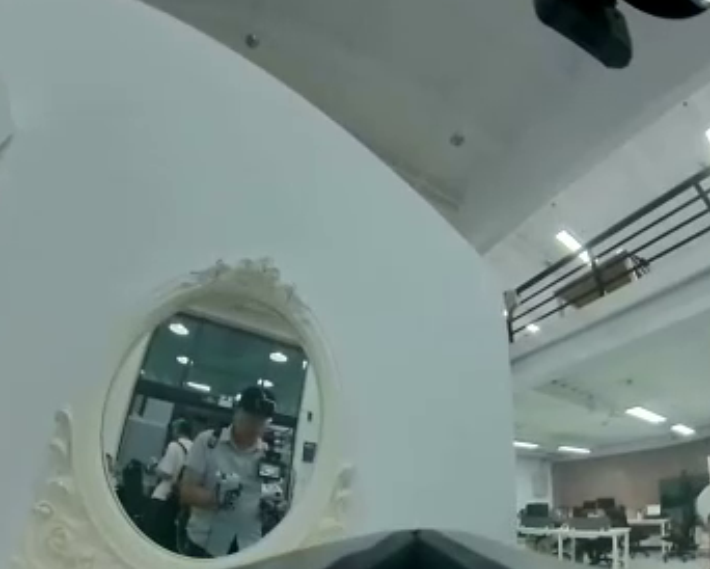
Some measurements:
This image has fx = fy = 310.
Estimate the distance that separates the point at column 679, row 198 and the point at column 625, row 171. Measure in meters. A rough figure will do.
About 1.03 m
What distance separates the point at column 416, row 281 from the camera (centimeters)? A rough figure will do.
About 97 cm
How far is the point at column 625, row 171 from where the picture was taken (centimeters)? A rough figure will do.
About 309 cm
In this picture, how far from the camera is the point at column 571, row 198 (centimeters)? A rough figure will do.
About 362 cm
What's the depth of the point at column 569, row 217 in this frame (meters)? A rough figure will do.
About 3.80 m
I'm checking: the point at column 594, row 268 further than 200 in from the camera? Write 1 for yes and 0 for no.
0
